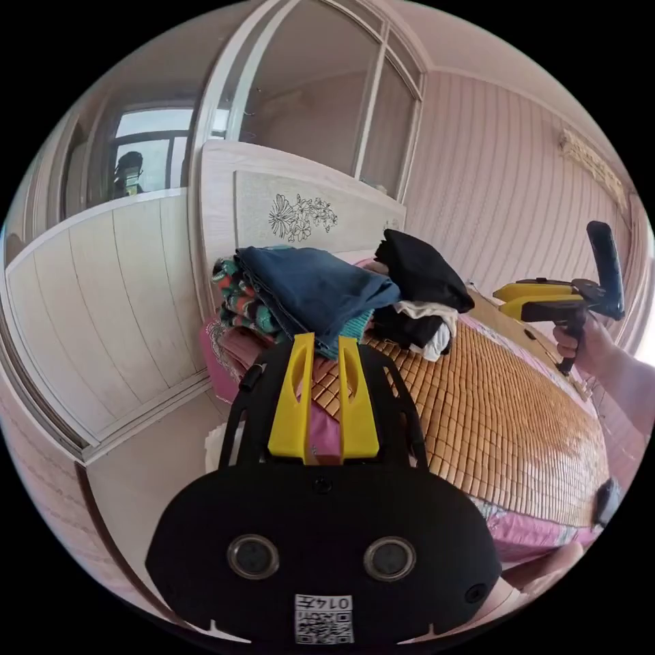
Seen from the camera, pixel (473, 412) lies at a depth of 44.5 centimeters.
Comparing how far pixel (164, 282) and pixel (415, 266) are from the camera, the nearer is pixel (415, 266).
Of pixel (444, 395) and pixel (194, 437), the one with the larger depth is pixel (194, 437).
